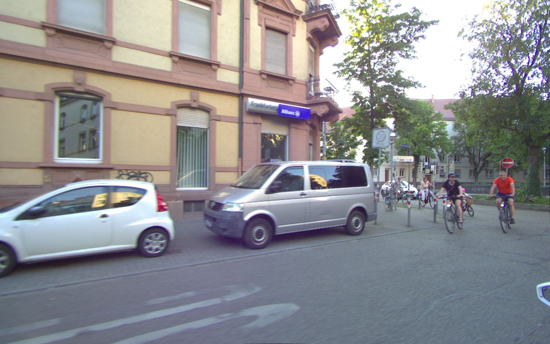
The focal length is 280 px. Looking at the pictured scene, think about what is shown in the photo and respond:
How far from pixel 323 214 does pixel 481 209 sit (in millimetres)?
10995

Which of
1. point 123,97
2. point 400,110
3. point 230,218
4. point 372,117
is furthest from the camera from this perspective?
point 372,117

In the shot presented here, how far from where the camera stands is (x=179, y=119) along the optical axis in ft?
32.9

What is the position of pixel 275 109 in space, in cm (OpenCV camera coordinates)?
(-7, -246, 1126)

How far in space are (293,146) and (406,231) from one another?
581 centimetres

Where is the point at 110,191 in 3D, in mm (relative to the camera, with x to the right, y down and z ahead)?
(-3089, 300, 5237)

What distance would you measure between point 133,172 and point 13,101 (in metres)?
3.41

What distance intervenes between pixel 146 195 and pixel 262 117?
6.91m

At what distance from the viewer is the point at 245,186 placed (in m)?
6.30

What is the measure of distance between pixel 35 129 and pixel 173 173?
3844 millimetres

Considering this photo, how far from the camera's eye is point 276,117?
11960 millimetres

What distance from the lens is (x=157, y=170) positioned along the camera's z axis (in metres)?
9.47

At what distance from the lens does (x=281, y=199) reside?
21.4 feet

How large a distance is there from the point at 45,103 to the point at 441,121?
5260 centimetres

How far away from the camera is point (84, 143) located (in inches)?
494

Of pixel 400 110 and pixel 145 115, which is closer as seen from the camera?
pixel 145 115

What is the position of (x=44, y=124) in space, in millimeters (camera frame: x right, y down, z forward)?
(-6510, -1331, 7906)

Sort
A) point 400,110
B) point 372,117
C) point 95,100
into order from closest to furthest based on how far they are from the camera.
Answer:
point 95,100
point 400,110
point 372,117

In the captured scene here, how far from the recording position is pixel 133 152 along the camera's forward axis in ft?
29.9

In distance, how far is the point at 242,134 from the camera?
35.8 ft

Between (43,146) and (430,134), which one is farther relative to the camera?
(430,134)

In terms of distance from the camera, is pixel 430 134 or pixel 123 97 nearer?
pixel 123 97

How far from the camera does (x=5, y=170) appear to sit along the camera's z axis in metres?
7.52
